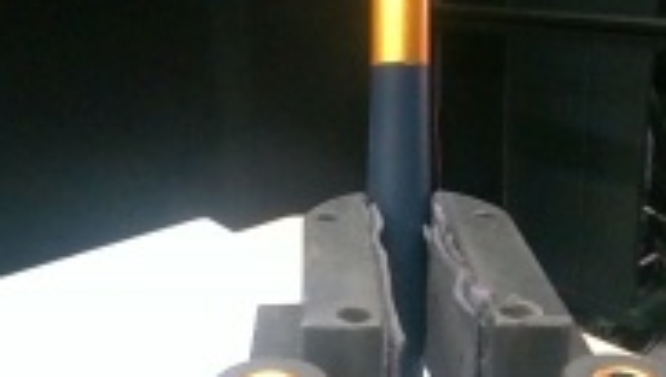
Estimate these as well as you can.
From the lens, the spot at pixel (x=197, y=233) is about 66.1cm away.
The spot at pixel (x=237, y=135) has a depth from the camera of 140.4cm.
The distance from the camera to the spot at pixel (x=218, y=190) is 140.4cm.
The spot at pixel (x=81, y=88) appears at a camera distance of 121.9cm.
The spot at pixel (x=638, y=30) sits 111.3cm from the camera.
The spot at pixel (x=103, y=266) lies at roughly 60.8cm from the camera.
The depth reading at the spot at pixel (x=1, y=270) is 119.8cm.
